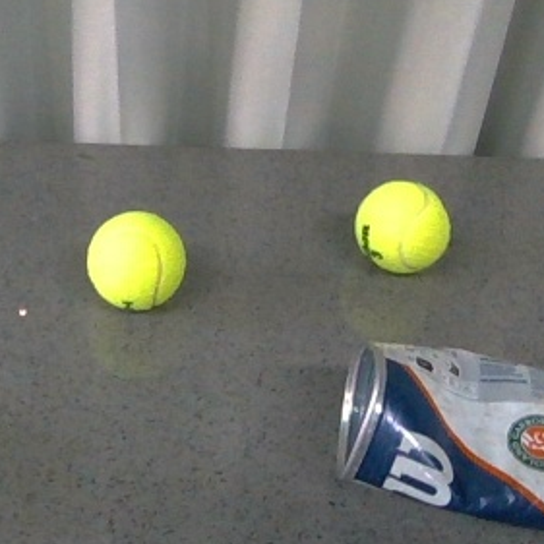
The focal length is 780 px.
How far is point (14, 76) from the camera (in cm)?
72.9
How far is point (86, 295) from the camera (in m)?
0.546
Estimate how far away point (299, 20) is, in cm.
67.6
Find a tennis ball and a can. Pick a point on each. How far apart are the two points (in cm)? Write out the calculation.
Tennis ball: pixel (138, 258), depth ≈ 50.3 cm
Can: pixel (457, 430), depth ≈ 36.1 cm
Offset in the image plane ≈ 16.9 cm
Depth offset = 50.3 − 36.1 = 14.2 cm
Distance = √(offset in the image plane² + depth offset²) = √(16.9² + 14.2²) = 22.1 cm
